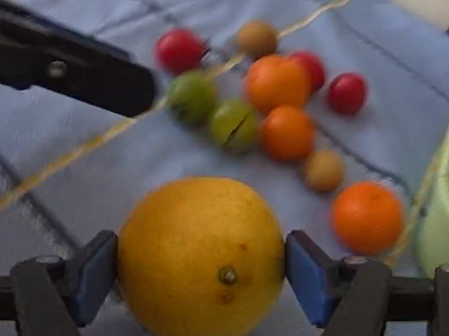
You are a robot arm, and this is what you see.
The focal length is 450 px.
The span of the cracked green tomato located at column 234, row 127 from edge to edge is 2.5 cm.
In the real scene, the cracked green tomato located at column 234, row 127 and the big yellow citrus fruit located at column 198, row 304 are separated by 12.6 cm, point to point.
